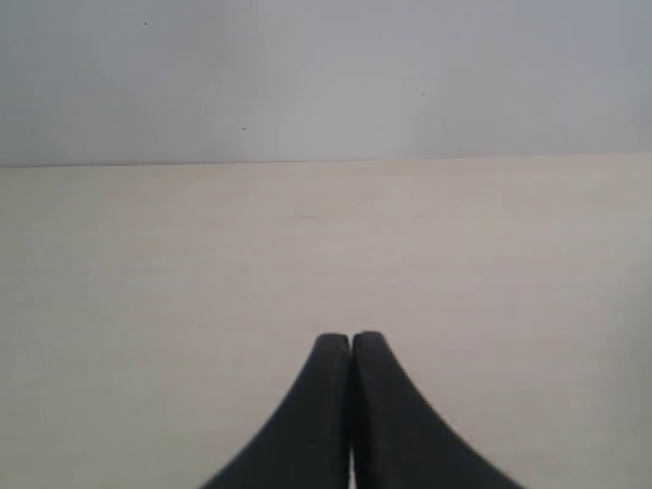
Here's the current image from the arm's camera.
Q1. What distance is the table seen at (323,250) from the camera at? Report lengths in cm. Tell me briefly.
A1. 52.4 centimeters.

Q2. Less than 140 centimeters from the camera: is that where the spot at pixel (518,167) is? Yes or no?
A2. Yes.

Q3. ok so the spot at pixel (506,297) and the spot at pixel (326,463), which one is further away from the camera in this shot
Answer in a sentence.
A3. The spot at pixel (506,297) lies farther out.

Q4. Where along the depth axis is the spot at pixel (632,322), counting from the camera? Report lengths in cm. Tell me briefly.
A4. 42.7 centimeters or so.

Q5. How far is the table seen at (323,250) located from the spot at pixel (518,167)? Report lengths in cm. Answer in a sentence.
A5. The distance is about 27.6 centimeters.

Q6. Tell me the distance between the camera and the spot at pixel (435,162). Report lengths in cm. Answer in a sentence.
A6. The depth is 67.2 centimeters.

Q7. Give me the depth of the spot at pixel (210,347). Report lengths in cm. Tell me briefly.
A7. 42.3 centimeters.

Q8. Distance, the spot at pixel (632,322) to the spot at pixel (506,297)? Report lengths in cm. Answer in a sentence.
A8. I get 9.0 centimeters.

